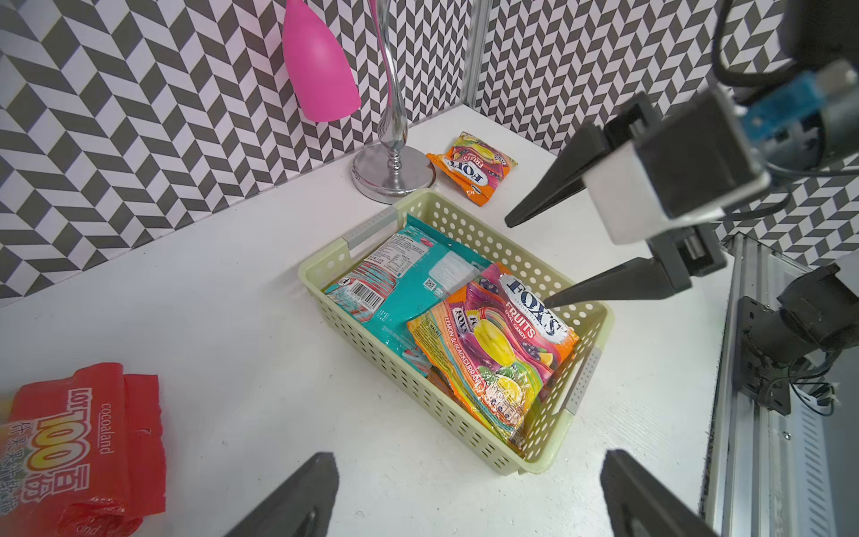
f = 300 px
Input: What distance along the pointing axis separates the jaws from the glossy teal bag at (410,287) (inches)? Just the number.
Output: 9.6
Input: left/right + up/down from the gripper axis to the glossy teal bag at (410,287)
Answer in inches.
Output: left: 1.9, down: 2.8
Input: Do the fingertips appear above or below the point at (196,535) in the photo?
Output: above
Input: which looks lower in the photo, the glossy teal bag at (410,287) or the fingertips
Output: the fingertips
